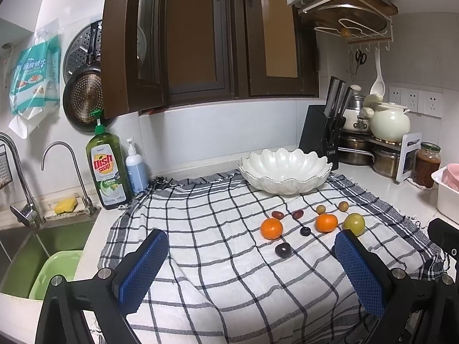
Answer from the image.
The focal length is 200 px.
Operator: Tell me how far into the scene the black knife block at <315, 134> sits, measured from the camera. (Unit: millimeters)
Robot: 676 mm
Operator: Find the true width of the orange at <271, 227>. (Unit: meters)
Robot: 0.044 m
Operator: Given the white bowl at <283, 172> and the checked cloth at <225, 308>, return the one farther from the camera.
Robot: the white bowl
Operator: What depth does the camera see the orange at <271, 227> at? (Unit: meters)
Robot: 0.380 m
